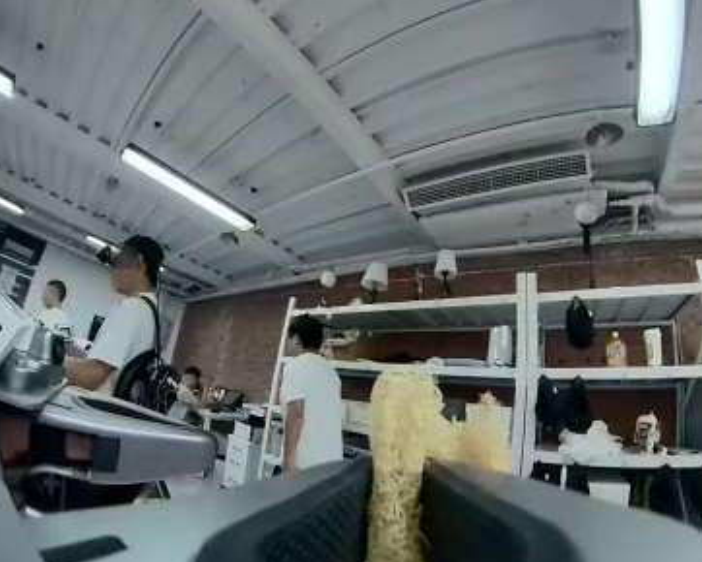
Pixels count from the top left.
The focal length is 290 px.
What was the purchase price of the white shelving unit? The photo cannot show what the shelving unit cost.
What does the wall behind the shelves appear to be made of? Red brick
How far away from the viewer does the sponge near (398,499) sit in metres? 0.08 m
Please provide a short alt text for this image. Gripper holding a yellow, fibrous object in a workshop
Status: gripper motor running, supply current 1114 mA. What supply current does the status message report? 1114 mA
